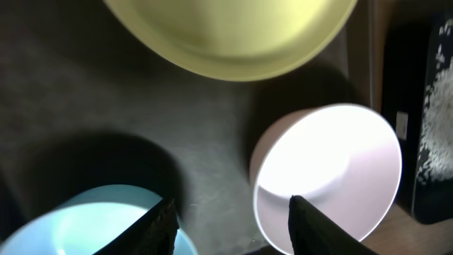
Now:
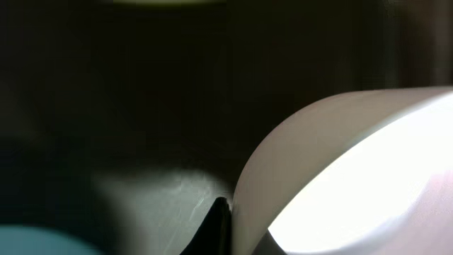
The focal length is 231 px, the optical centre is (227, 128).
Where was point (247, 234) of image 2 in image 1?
on the gripper
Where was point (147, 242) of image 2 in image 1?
[194, 211]
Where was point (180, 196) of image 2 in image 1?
[218, 182]
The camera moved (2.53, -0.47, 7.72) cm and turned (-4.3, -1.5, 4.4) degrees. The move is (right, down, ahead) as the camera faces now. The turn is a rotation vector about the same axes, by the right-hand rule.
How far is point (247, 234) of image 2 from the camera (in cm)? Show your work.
Same point in image 1: it moves with the camera, so can't triangulate
Depth by eye ≈ 6.5 cm
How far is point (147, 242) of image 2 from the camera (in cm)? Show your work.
Same point in image 1: (194, 211)
Lens distortion: small
With the camera's turn undone = (194, 211) rotated by (4.3, 1.5, -4.4) degrees = (206, 194)
Parallax in x = 206 − 147 = 59 px
Pixels from centre = 206 − 227 = -21 px
Depth = (focal length × move right − pixels from centre × move ahead) / parallax = (231 × 2.53 − (-21) × 7.72) / 59 = (584.43 − (-162.12)) / 59 = 746.55 / 59 = 12.7 cm
